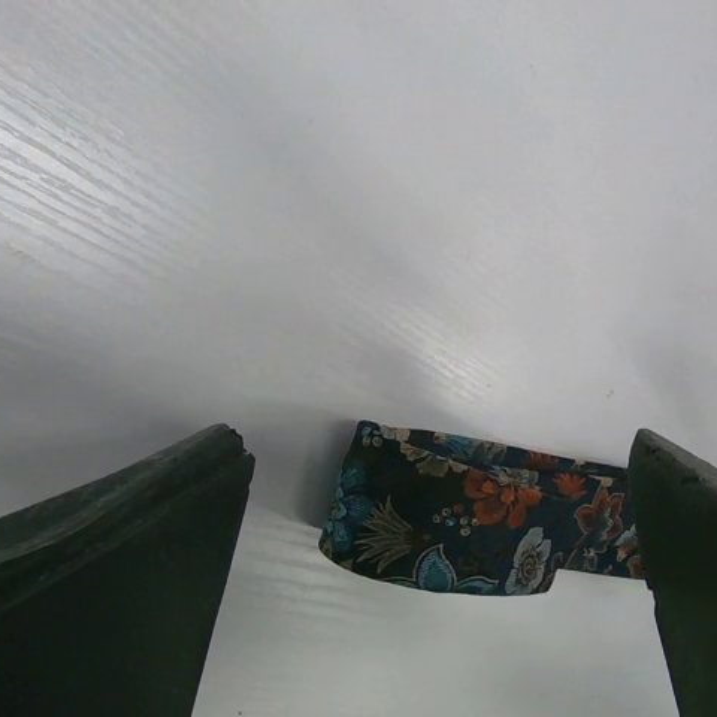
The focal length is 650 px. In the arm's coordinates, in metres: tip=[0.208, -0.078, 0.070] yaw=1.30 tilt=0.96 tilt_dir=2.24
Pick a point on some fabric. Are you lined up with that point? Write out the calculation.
Fabric: at (466, 514)
Where the gripper would land if lowered vertically: (303, 392)
Offset right in the image: about 0.028 m
Offset up in the image: about -0.033 m
Image right, in the arm's axes = (cos(yaw), sin(yaw)) = (cos(1.30), sin(1.30)) = (0.267, 0.964)
Image up, in the arm's axes = (-sin(yaw), cos(yaw)) = (-0.964, 0.267)
Move = offset right * image right + offset up * image up = 0.028 * (0.267, 0.964) + (-0.033) * (-0.964, 0.267) = (0.039, 0.018) m
Target = tip + move = (0.208, -0.078) + (0.039, 0.018) = (0.247, -0.060) m
Length of the move = sqrt(0.039^2 + 0.018^2) = 0.043 m
Lined up (within 0.02 m)? 0.043 >= 0.02, so no
